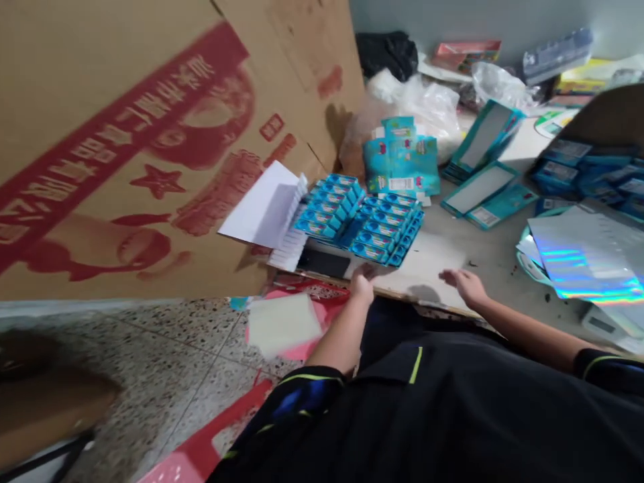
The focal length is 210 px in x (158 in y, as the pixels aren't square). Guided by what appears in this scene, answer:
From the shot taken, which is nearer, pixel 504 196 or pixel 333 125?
pixel 504 196

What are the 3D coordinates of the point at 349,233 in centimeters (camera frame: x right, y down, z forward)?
(7.9, -3.0, 60.1)

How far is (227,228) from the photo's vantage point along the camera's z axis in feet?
1.761

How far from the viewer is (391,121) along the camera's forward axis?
1.892 feet

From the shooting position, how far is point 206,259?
0.549 m

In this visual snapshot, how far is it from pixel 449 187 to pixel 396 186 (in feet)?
0.632

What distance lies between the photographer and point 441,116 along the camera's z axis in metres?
0.549

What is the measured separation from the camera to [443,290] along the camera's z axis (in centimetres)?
52.7

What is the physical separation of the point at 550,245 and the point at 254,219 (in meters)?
0.716

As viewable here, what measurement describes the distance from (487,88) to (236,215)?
3.037 feet

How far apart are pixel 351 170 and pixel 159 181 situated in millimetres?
521

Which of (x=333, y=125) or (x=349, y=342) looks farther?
(x=333, y=125)

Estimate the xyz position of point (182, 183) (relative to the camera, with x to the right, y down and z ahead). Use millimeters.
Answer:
(-214, -126, 434)

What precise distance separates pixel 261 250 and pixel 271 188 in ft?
0.774

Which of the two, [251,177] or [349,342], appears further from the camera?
[251,177]

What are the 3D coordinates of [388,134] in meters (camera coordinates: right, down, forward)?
(0.193, -0.418, 0.593)

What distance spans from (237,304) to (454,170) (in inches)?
51.43

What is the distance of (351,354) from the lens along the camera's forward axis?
15.26 inches

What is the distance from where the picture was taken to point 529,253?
387 mm

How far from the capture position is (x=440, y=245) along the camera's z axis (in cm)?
56.9

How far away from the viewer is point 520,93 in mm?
547
